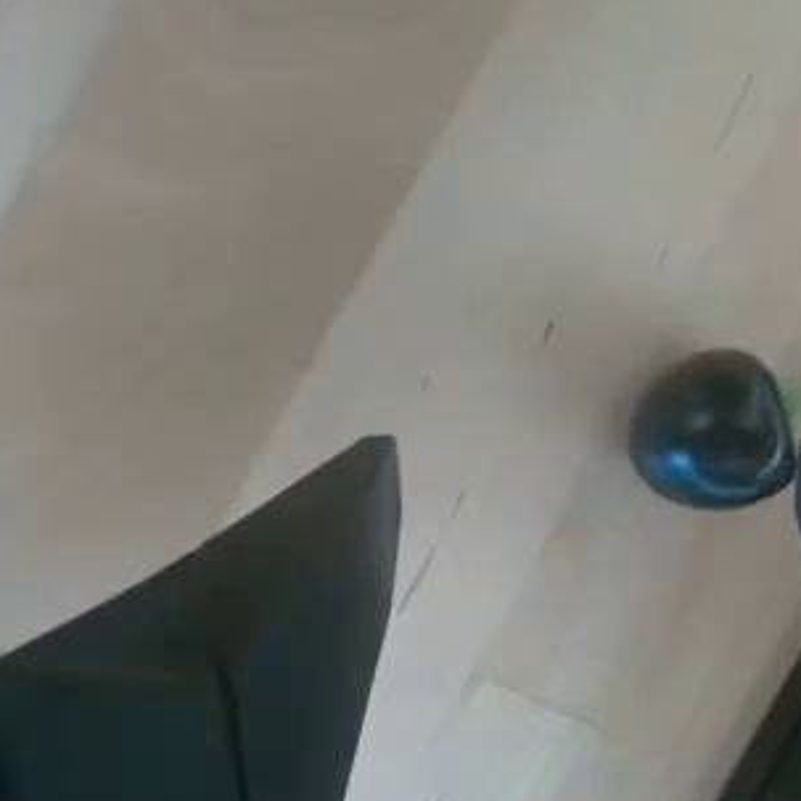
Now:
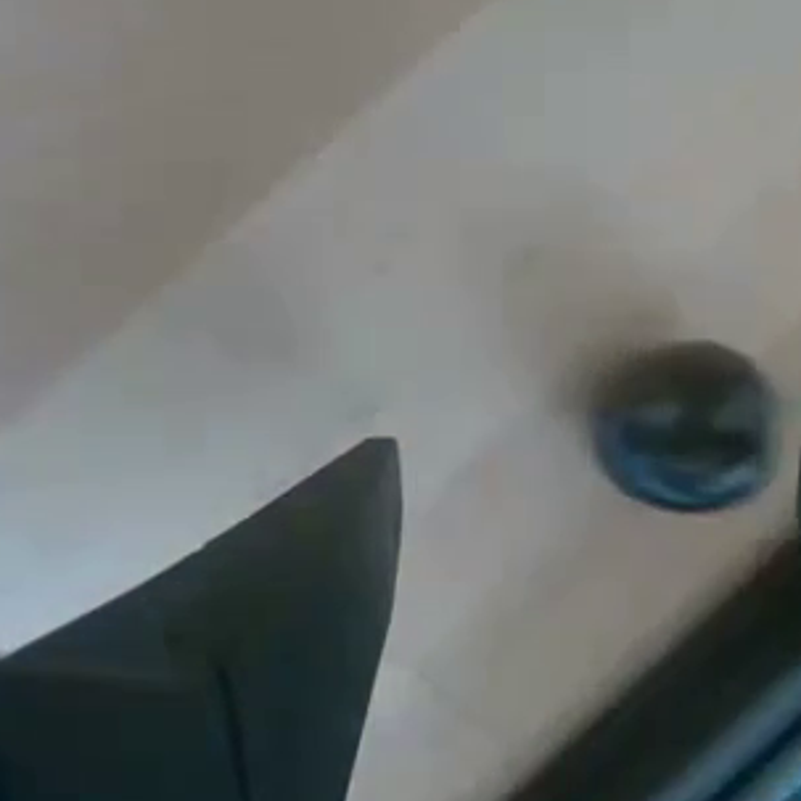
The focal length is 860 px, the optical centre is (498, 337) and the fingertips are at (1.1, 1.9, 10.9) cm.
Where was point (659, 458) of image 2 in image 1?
[704, 463]
